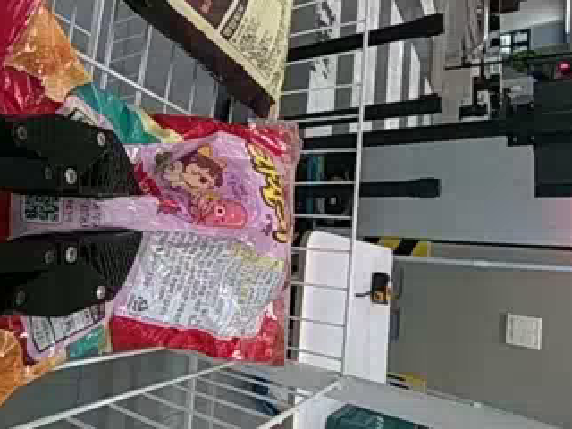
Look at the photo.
1. does the point at x=358, y=290 exceed 20 inches in distance from the camera
Yes
2. quick q: the point at x=442, y=79 under 100 inches from the cam?
No
3. Work out whether the point at x=313, y=308 or the point at x=444, y=281 is the more distant one.
point at x=444, y=281
4. I'm trying to figure out if the point at x=233, y=81 or the point at x=374, y=277 is closer to the camera. Which?
point at x=233, y=81
5. Under 24 inches from the camera, the point at x=383, y=331?
No
6. For the log: distance between the point at x=442, y=79 and the point at x=383, y=331? (in inches) A rough figure will do. Digits only.
248
